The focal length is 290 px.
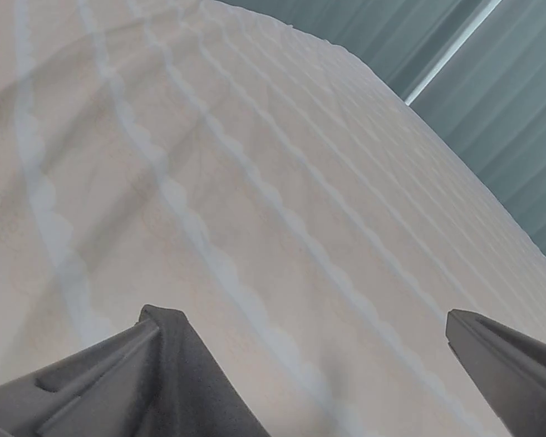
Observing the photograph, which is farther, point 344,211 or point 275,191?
point 344,211

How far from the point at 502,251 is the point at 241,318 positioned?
0.578m

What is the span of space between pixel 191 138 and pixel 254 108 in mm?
108

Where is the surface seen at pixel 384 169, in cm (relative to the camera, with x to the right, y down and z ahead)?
(16.1, -6.9, 39.3)

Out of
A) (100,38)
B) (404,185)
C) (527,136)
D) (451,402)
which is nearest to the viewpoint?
(451,402)

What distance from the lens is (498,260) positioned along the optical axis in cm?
43.5

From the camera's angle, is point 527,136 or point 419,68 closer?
point 527,136

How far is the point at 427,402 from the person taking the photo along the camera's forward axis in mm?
178

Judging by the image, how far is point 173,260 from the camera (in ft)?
0.523

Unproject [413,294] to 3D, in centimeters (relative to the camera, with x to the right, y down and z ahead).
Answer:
(12.9, 7.4, 25.0)

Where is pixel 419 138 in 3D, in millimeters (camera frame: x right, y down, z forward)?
(380, -202, 668)

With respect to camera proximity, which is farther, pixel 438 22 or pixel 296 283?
pixel 438 22

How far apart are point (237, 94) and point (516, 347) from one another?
320mm

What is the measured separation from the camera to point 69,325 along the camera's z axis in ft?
0.370

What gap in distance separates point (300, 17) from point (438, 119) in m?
0.927

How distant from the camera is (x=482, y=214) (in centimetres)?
56.4

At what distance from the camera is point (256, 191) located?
22.8 centimetres

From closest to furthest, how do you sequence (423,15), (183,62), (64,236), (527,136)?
(64,236), (183,62), (527,136), (423,15)

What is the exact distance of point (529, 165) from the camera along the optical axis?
92.1 centimetres

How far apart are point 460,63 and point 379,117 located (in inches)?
31.81

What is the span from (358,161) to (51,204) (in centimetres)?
33.2

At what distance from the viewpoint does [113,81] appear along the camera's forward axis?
0.690 feet

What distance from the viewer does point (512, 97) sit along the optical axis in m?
0.870
